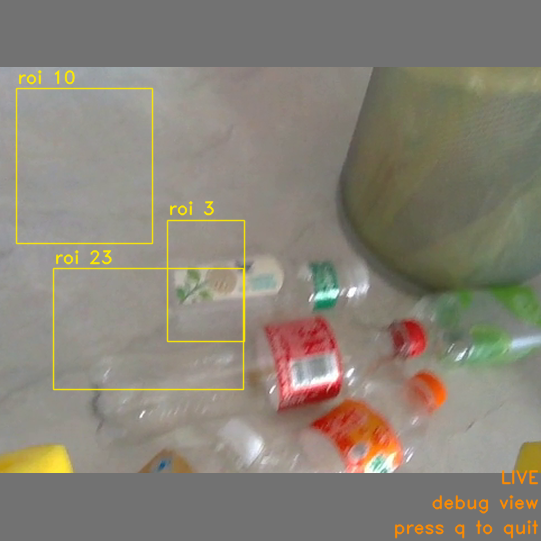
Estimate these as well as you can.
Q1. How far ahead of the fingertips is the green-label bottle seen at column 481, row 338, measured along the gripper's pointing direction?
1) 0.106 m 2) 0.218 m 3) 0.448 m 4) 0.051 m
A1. 2) 0.218 m

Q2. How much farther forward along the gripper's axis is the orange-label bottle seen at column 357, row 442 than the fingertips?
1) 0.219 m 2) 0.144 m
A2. 2) 0.144 m

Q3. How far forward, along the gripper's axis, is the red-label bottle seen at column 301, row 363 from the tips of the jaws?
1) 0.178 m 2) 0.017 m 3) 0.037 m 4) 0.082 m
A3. 1) 0.178 m

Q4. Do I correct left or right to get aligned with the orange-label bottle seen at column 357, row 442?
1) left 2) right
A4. 2) right

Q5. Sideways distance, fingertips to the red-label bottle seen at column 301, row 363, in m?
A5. Right: 0.008 m

